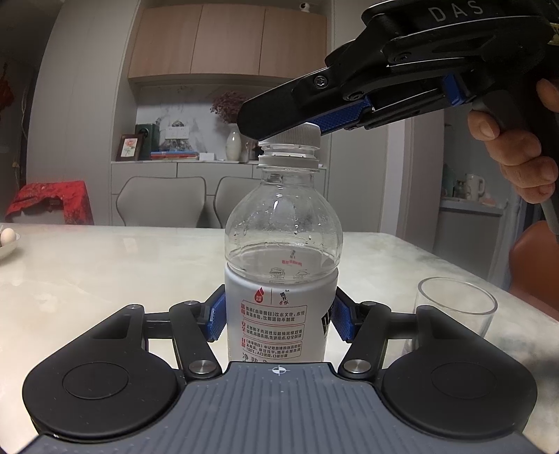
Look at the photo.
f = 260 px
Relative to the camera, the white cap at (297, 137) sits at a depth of 4.3 inches.
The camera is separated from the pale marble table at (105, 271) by 13.9 inches.
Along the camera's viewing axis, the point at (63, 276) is 12.1 inches out.
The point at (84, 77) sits 41.7 inches from the camera.
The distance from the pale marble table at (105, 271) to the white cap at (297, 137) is 15.5 inches.
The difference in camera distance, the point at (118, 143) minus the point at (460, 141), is -22.6 inches.
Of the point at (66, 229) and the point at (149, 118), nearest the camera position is the point at (66, 229).
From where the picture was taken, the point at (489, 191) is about 69.7 inches away.
